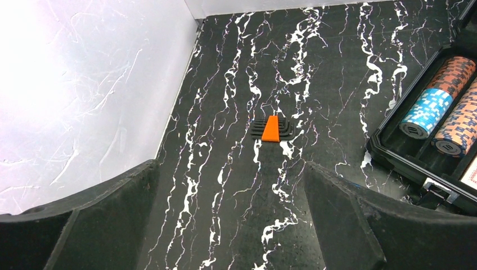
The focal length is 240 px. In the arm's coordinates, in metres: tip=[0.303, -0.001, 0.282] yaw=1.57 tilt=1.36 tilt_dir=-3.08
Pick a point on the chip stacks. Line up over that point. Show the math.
Chip stacks: at (435, 103)
Spot straight below the gripper: (277, 224)
Gap right in the image ≈ 0.241 m
Gap up in the image ≈ 0.148 m
Image right, in the arm's axes = (cos(yaw), sin(yaw)) = (cos(1.57), sin(1.57)) = (0.001, 1.000)
Image up, in the arm's axes = (-sin(yaw), cos(yaw)) = (-1.000, 0.001)
Move = gap right × image right + gap up × image up = 0.241 × (0.001, 1.000) + 0.148 × (-1.000, 0.001) = (-0.148, 0.241) m
Goal = tip + move = (0.303, -0.001) + (-0.148, 0.241) = (0.155, 0.240) m
Length of the move = √((-0.148)² + 0.241²) = 0.283 m
Lined up before the move (within 0.02 m)? 0.283 ≥ 0.02, so no
